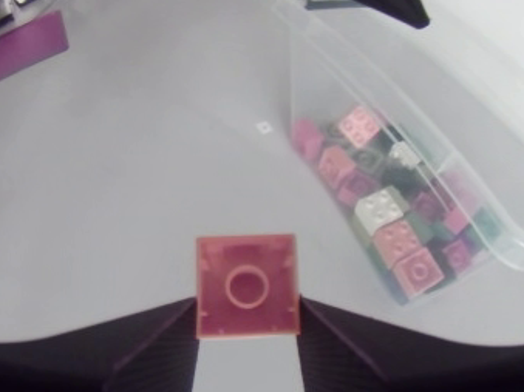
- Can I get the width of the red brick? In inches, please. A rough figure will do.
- 1 inch
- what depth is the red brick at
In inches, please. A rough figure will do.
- 4 inches
